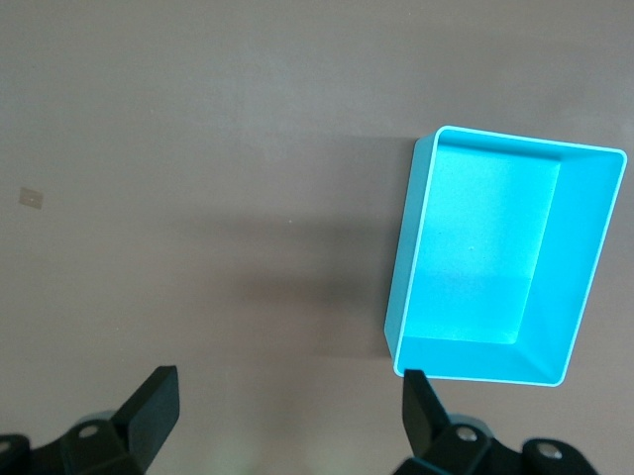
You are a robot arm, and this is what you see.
distance camera to point (x=462, y=104) - 52.7 centimeters
point (x=243, y=457) vs point (x=468, y=26) farther - point (x=243, y=457)
point (x=191, y=195) camera distance - 53.1 centimeters
point (x=589, y=301) range from camera - 60.4 centimeters
lens-to-point (x=156, y=294) distance - 55.9 centimeters
